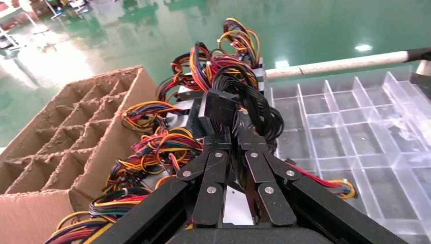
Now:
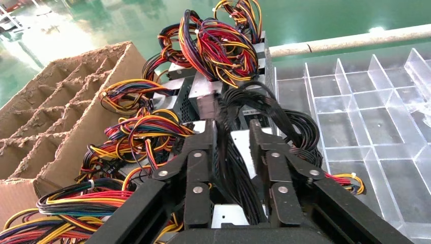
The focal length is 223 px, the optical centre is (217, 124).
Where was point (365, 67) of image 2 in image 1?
[349, 87]
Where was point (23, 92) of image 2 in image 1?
[43, 112]
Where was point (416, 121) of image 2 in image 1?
[393, 134]
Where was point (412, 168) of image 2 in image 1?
[391, 175]
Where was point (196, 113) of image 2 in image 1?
[204, 129]
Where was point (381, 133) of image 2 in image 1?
[364, 145]
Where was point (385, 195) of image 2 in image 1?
[369, 198]
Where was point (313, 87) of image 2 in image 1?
[305, 105]
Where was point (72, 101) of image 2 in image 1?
[92, 120]
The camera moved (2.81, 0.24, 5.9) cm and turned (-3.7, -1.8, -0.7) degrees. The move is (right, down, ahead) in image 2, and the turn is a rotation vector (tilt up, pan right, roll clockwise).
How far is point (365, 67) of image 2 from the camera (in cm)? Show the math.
Match in image 1: (349, 87)
Lens distortion: small
Without the rotation = (349, 87) rotated by (3.7, 1.8, 0.7) degrees = (361, 73)
Shift in y = 73 - 67 = 6 px, too small to triangulate
Depth ≈ 54.5 cm
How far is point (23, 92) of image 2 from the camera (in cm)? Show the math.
Match in image 1: (43, 112)
Lens distortion: small
Without the rotation = (43, 112) rotated by (3.7, 1.8, 0.7) degrees = (53, 96)
Shift in x = 53 - 23 = 30 px
Pixels from centre = 53 - 217 = -164 px
Depth = (focal length × move right - pixels from centre × move ahead) / shift = (223 × 2.81 - (-164) × 5.9) / 30 = (626.63 - (-967.6)) / 30 = 1594.23 / 30 = 53.1 cm
